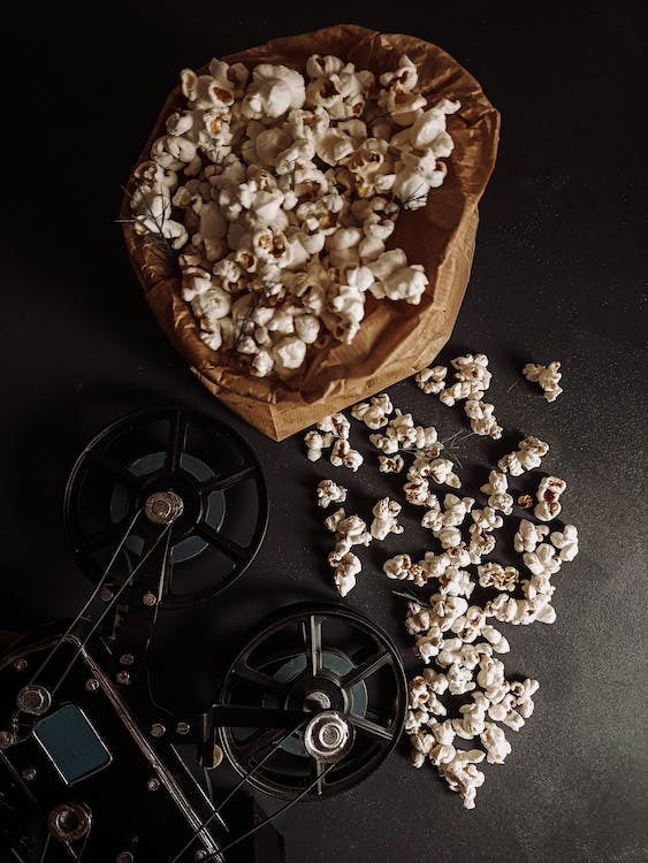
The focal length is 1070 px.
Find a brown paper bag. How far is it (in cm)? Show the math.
Pixel: (416, 236)
Opposite edges: (253, 422), (454, 60)
Apparent size = √((454 − 253)² + (422 − 60)²) = 414 px
Actual size ≈ 27.3 cm
Distance = focal length × actual size / apparent size = 1070 × 27.3 / 414 = 70.6 cm
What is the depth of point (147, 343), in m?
0.813
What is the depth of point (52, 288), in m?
0.814
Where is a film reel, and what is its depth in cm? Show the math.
Pixel: (168, 493)
Opposite edges: (71, 476), (265, 522)
Apparent size = √((265 − 71)² + (522 − 476)²) = 199 px
Actual size ≈ 14.6 cm
Distance = focal length × actual size / apparent size = 1070 × 14.6 / 199 = 78.5 cm
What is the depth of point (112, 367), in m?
0.813
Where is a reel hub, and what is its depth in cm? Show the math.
Pixel: (328, 737)
Opposite edges: (319, 760), (336, 713)
Apparent size = √((336 − 319)² + (760 − 713)²) = 50 px
Actual size ≈ 3.2 cm
Distance = focal length × actual size / apparent size = 1070 × 3.2 / 50 = 68.5 cm
